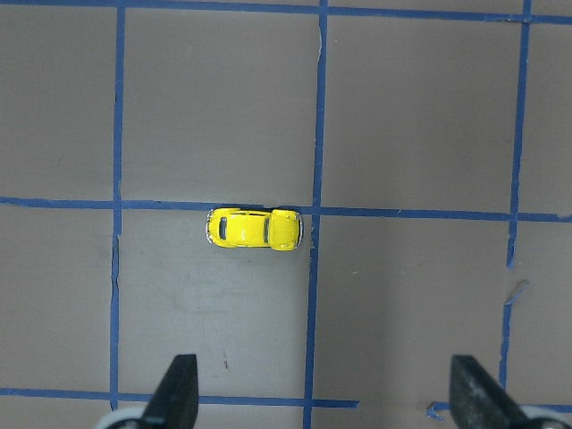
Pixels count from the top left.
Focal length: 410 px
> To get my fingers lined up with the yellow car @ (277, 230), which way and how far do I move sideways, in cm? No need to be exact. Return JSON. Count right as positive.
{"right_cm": -3}
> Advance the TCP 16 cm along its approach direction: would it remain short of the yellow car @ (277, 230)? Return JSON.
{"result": true}
